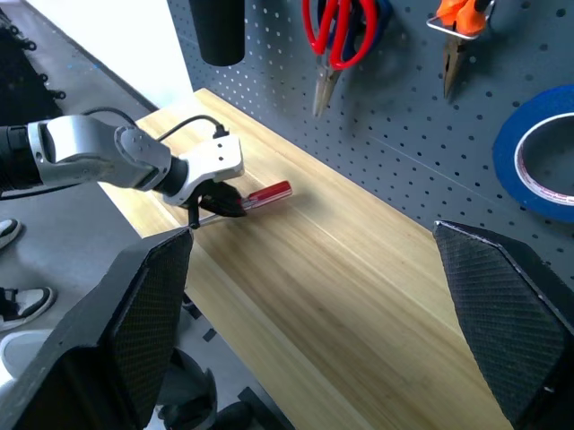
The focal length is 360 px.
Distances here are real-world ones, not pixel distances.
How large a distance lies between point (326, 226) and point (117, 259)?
43.4 centimetres

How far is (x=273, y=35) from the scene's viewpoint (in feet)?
1.618

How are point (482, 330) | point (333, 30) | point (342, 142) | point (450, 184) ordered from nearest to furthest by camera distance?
point (482, 330) → point (333, 30) → point (450, 184) → point (342, 142)

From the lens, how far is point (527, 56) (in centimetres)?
27.5

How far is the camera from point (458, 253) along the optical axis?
9.0 centimetres

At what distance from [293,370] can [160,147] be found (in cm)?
28.8

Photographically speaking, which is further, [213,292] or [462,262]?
[213,292]

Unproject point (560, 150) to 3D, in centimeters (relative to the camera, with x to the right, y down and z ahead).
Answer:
(23.0, -5.2, 29.0)

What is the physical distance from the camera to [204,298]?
442 millimetres

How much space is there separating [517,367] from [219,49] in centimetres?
47.5

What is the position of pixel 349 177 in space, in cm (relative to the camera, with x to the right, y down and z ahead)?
(10.6, -5.8, 56.2)

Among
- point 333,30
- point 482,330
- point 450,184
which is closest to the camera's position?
point 482,330

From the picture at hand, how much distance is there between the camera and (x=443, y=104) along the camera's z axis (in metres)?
0.357

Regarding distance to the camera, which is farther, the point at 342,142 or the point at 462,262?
the point at 342,142

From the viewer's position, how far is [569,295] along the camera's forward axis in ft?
0.208

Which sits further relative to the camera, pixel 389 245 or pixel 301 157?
pixel 301 157

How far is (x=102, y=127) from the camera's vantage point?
342mm

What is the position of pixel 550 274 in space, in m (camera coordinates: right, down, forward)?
(0.052, 0.012, 0.068)

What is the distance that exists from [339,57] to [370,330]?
0.295 meters

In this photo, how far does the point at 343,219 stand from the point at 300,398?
241 mm

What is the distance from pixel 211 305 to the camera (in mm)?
435

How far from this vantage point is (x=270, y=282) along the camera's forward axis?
44.7cm

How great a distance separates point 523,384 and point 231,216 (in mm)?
449
